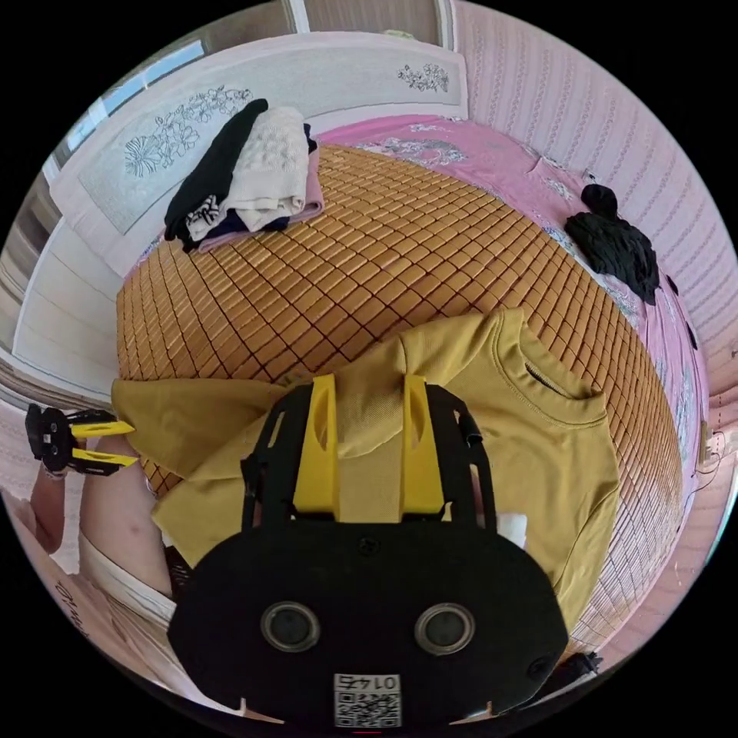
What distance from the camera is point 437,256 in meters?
0.28

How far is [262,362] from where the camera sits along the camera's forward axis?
0.24 meters

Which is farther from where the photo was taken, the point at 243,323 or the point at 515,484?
the point at 243,323

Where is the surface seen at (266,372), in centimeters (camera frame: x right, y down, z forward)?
(-12.4, -0.8, 24.3)

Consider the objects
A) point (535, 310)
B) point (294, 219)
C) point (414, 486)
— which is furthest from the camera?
point (294, 219)

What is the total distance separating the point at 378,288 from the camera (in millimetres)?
265

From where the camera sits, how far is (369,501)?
19.5 centimetres

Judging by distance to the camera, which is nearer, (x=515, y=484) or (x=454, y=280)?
(x=515, y=484)

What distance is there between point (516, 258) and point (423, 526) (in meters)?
0.41

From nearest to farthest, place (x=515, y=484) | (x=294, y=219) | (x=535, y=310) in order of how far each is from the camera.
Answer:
(x=515, y=484) → (x=535, y=310) → (x=294, y=219)

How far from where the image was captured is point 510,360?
0.755 ft

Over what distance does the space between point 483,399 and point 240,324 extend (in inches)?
12.77

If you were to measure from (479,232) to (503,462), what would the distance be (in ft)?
1.18

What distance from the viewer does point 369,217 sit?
31.2 cm

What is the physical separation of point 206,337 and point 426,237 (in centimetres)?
36.8

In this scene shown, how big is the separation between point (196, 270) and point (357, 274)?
0.34 meters

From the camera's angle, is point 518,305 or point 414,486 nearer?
point 414,486

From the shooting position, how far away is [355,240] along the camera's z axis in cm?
29.6

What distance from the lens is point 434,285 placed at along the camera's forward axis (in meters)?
0.26

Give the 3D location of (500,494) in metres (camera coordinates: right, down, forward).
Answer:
(0.143, 0.127, 0.192)

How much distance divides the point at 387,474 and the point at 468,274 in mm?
280

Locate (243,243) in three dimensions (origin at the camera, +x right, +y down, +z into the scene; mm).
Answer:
(-239, -255, 321)

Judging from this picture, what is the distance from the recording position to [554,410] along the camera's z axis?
212 millimetres
